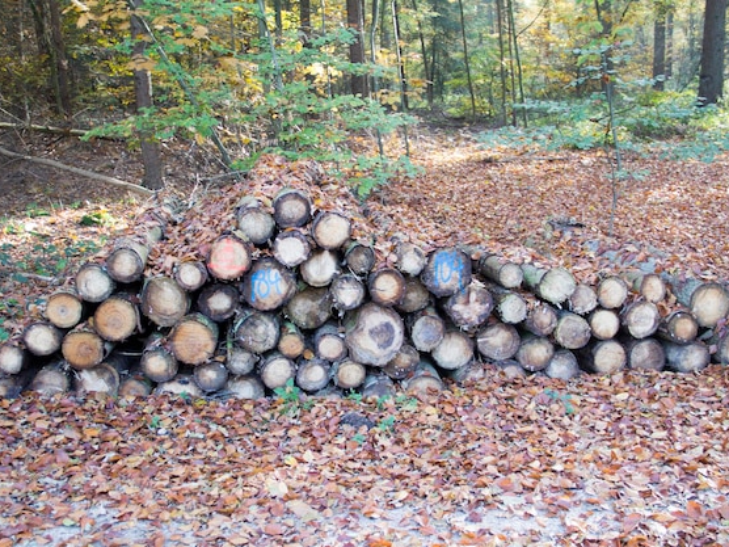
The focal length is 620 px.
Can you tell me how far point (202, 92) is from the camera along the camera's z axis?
26.0 feet

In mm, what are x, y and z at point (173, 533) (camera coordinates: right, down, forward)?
(-1095, 1491, 3590)

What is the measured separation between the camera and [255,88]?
31.4 feet

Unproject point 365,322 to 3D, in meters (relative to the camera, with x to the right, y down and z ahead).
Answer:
(0.01, 0.42, 5.36)

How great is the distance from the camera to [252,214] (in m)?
5.26

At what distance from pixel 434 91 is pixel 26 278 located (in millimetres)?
21414

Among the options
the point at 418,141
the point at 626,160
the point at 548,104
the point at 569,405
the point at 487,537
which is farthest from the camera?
the point at 418,141

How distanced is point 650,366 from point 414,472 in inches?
109

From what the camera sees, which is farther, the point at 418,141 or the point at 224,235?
the point at 418,141

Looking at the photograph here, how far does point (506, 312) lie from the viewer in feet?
18.2

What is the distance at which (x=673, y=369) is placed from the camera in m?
5.69

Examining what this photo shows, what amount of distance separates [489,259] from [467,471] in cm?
229

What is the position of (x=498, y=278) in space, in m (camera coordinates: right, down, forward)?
(1.22, 0.05, 5.65)

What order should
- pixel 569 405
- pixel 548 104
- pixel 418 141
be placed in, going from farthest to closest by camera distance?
pixel 418 141, pixel 548 104, pixel 569 405

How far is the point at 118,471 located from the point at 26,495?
55cm

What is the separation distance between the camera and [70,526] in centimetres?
362

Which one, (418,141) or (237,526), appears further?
(418,141)

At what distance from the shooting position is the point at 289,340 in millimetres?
5406

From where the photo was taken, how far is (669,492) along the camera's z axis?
3779 mm

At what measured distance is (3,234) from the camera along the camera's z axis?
31.6 ft

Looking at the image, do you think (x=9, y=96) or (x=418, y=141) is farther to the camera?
(x=418, y=141)

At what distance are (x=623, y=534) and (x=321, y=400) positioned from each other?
268 centimetres

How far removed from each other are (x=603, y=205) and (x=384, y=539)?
353 inches
